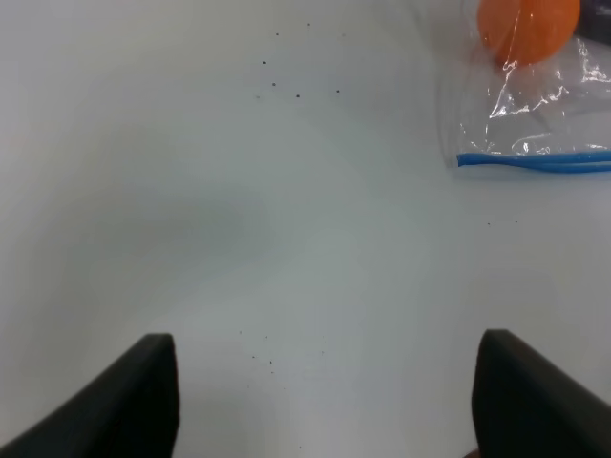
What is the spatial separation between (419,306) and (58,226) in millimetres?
239

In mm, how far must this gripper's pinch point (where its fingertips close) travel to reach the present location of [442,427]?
214

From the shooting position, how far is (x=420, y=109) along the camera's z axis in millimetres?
455

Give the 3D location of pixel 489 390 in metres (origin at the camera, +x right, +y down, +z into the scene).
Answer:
(0.035, 0.031, 0.115)

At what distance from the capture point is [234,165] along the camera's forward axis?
41.7cm

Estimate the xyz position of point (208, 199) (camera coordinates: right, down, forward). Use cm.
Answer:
(-7.1, -2.3, 40.0)

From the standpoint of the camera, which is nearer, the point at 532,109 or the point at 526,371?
the point at 526,371

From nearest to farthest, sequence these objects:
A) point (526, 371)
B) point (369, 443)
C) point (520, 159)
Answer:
1. point (526, 371)
2. point (369, 443)
3. point (520, 159)

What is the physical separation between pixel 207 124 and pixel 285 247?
124 millimetres

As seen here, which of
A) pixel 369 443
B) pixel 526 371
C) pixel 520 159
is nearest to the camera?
pixel 526 371

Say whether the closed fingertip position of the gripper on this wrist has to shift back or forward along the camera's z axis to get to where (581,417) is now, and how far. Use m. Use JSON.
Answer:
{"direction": "back", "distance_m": 0.037}

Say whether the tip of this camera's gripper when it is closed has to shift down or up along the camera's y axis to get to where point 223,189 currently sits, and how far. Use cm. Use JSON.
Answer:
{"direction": "up", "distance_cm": 6.0}

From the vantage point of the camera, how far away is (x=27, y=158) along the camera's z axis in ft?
1.354

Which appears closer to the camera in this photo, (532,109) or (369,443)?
(369,443)

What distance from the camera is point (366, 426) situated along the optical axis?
31.2 centimetres

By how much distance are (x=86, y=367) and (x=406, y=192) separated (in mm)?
233

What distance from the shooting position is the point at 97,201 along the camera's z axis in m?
0.396

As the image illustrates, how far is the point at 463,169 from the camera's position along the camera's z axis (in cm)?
42.1

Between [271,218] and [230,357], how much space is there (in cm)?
10.3

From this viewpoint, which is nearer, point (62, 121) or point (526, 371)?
point (526, 371)

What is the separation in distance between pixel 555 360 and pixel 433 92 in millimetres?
230

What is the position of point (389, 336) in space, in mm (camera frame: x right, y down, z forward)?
(47, 61, 342)

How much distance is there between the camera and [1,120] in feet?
1.410

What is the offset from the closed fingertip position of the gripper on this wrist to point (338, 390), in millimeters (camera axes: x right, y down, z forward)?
(12, 58, 199)

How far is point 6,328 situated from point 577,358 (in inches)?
13.06

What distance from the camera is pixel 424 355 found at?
33.6 centimetres

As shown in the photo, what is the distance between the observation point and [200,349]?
1.101ft
